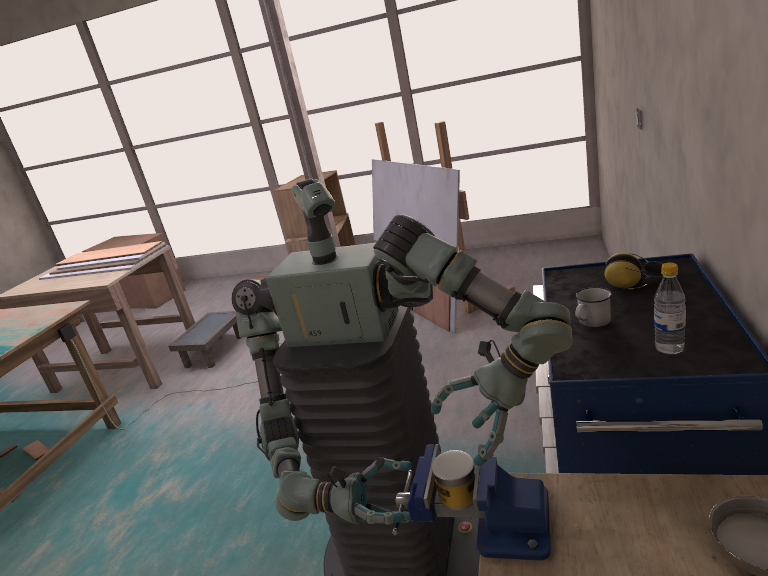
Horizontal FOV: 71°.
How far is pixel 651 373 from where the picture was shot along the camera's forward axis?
4.016 ft

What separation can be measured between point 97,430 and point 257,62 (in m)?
3.196

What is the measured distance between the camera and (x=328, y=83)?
181.97 inches

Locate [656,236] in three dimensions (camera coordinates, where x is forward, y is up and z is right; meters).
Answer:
(2.349, 0.223, 1.179)

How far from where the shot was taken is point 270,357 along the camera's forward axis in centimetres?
141.5

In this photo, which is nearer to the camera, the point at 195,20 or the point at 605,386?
the point at 605,386

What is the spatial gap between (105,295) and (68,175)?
297.5 cm

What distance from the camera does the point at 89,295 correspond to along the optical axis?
3416 mm

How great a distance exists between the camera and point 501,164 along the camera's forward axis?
15.026 ft

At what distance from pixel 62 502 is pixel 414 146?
138.56 inches

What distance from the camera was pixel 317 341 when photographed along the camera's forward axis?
1396 millimetres

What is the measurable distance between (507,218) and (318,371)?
370.7 cm

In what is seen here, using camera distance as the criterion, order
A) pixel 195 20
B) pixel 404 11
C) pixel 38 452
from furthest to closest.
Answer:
pixel 195 20 → pixel 404 11 → pixel 38 452

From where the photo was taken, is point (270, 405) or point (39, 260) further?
point (39, 260)

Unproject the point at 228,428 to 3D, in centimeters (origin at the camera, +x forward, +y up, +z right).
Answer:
(308.3, -79.8, -88.3)

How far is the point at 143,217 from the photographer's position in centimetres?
563.6

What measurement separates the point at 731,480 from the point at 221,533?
2.036 m

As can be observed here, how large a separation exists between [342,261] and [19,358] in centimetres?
227.4

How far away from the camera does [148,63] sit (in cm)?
491.3

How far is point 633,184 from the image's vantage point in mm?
2804

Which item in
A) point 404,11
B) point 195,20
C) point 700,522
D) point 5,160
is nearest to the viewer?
point 700,522

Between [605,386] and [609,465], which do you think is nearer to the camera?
[605,386]

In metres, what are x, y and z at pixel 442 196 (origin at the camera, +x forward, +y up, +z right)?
(3.426, 0.577, 0.369)
